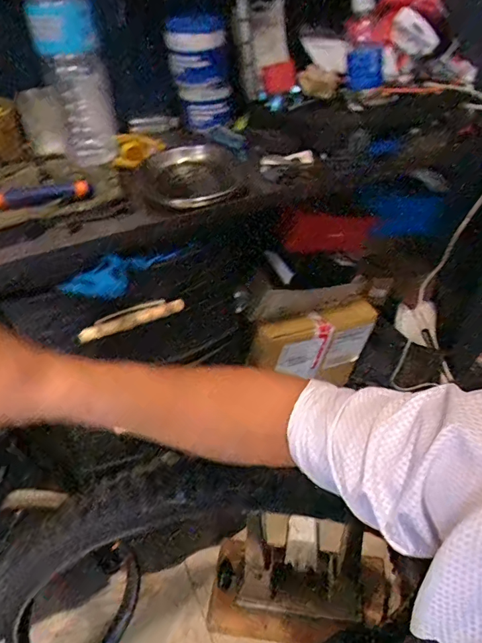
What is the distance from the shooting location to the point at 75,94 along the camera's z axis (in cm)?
71.9

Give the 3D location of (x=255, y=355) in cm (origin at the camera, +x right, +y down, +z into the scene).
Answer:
(3.1, 7.1, 96.0)

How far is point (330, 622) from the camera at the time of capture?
3.057 ft

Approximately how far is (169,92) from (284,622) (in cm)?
107.9

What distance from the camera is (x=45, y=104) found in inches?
28.83

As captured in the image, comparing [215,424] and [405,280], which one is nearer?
[215,424]

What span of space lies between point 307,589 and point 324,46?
1.067 metres

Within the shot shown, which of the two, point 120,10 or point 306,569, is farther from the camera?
point 306,569

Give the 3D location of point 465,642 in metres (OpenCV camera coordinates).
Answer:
(0.116, 0.164, 0.232)

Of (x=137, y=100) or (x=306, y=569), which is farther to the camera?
(x=306, y=569)

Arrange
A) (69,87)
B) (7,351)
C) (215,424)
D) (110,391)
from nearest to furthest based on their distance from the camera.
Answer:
(7,351) < (110,391) < (215,424) < (69,87)

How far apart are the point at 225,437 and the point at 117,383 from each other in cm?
11.8

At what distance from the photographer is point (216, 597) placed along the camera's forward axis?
3.344 feet

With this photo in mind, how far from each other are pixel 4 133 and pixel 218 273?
42.6cm

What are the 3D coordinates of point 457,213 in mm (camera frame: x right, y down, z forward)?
(353, -176, 717)

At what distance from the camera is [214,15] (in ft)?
2.424

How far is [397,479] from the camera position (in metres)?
0.283

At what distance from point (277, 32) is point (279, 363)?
0.670 m

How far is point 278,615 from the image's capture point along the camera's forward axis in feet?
3.138

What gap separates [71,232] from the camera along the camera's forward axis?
2.130 feet

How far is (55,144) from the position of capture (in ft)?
2.534

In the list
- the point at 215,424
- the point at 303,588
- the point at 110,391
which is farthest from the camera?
the point at 303,588

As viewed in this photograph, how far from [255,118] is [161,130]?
7.38 inches
